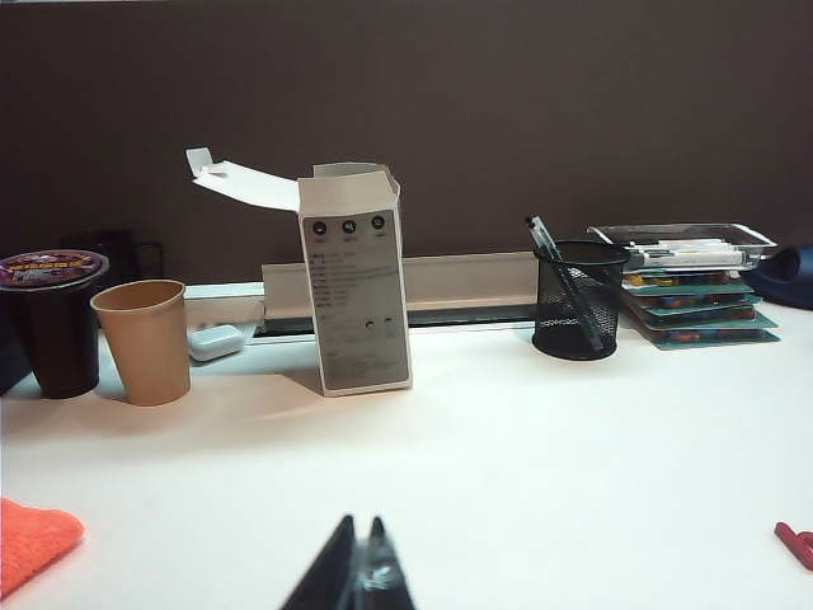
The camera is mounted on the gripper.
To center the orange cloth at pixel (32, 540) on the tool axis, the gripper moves 21 centimeters to the left and 20 centimeters down.
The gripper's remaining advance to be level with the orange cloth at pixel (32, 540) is 16 centimeters.
